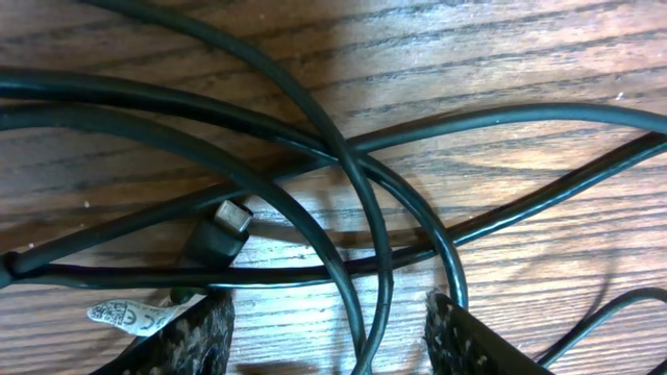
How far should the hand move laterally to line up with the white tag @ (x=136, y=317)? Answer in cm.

Left by 4.9 centimetres

